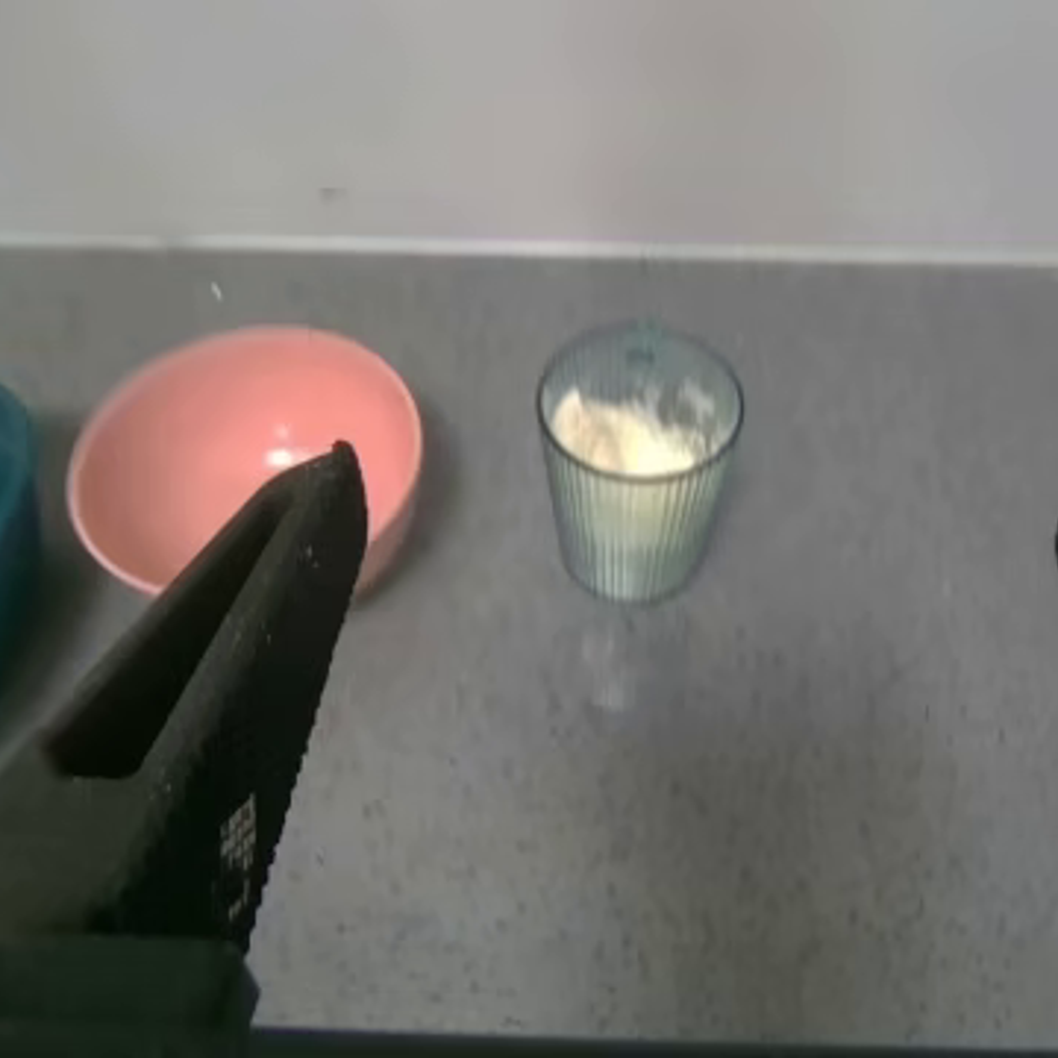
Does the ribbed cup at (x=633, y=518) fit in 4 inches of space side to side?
yes
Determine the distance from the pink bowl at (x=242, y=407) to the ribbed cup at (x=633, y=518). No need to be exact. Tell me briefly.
Somewhere around 8 inches.
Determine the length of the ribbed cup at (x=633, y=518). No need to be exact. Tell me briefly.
Roughly 5 inches at its longest.
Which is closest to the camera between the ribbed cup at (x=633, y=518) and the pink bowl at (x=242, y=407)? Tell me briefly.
The ribbed cup, I think.
